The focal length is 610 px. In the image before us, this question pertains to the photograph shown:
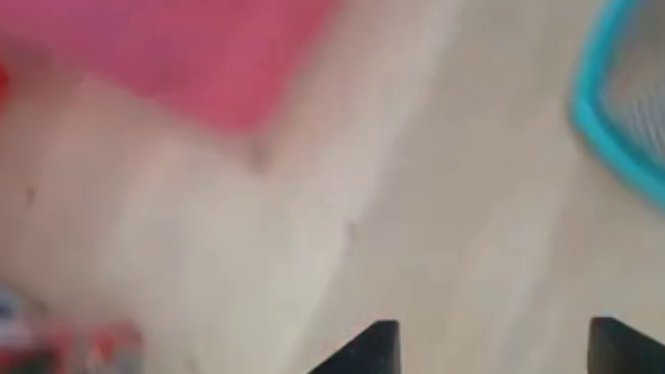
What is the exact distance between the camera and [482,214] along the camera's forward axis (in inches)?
9.91

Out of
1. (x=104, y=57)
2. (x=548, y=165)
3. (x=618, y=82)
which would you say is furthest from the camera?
(x=104, y=57)

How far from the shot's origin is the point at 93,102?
0.941 ft

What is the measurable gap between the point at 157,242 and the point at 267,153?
0.193 feet

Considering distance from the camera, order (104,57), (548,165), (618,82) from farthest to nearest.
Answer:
(104,57), (548,165), (618,82)

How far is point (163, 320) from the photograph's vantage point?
263mm

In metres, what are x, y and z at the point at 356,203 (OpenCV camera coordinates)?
(0.011, 0.007, 0.261)

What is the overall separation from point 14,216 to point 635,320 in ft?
0.867

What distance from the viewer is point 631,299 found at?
0.770 ft

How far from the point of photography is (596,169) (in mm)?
248

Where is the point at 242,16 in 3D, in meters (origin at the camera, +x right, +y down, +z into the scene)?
(-0.037, -0.074, 0.283)

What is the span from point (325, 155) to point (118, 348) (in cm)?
11.2

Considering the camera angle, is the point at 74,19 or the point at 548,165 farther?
the point at 74,19

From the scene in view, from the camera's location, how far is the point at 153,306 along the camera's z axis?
26.5cm

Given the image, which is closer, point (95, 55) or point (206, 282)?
point (206, 282)

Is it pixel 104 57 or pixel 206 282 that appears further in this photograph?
pixel 104 57

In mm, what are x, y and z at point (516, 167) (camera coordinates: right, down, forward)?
(79, -9, 253)

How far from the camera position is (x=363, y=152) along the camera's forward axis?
0.265m

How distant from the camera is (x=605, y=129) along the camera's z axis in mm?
238

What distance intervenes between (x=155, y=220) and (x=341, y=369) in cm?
20.4

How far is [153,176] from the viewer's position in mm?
276

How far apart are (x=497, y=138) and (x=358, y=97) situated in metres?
0.063

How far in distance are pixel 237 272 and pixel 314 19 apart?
0.113 meters
